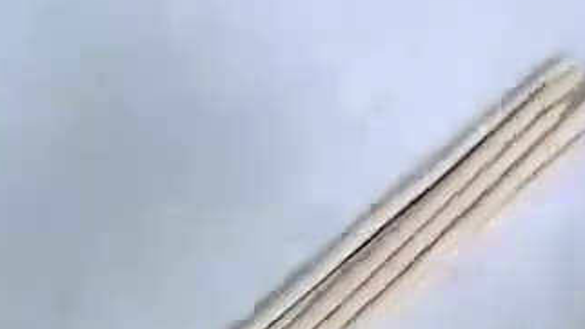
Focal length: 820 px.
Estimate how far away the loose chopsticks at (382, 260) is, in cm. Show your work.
Actual size ≈ 2.4 cm
Opposite edges: (353, 224), (400, 282)
Size in the image = sqrt((400 - 353)^2 + (282 - 224)^2) = 75 px
Distance = focal length * actual size / size in the image = 820 * 2.4 / 75 = 26.2 cm
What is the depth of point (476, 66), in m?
0.284
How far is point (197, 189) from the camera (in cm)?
27.0
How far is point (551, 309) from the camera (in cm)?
26.5
